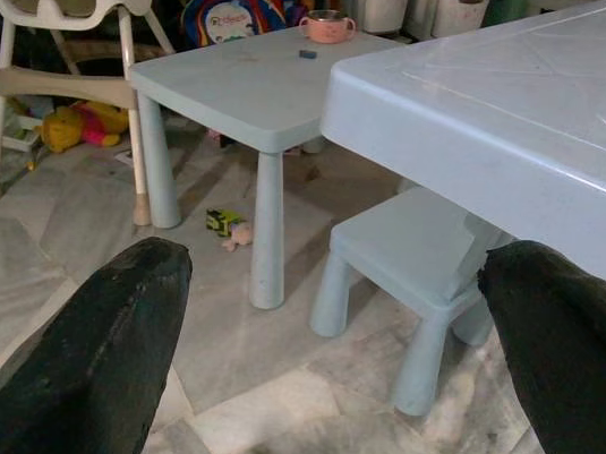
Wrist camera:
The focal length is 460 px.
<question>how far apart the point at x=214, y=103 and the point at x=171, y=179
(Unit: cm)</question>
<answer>37.0</answer>
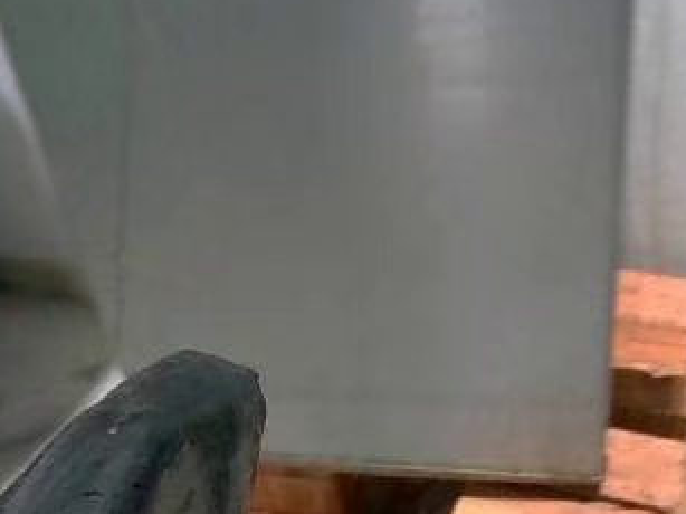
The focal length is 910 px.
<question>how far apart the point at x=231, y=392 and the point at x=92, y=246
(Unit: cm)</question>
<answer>71.0</answer>
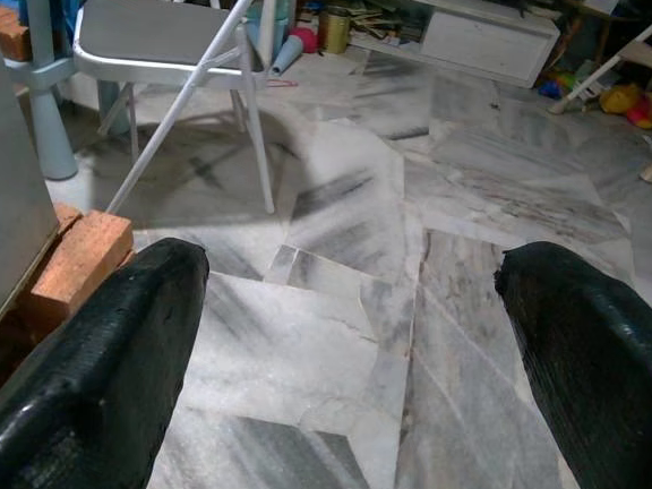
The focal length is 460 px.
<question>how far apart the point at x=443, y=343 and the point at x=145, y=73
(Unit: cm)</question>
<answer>83.3</answer>
